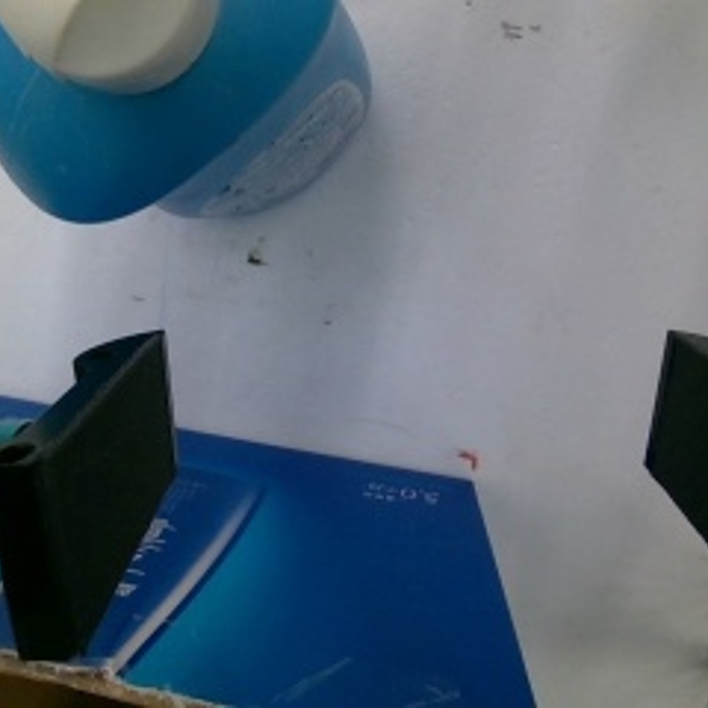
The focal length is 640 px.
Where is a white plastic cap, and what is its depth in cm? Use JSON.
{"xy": [119, 45], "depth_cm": 9.6}
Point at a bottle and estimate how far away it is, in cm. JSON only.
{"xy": [175, 104], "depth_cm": 11.5}
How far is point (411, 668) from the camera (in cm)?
17.2
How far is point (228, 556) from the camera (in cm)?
20.9
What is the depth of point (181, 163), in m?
0.126
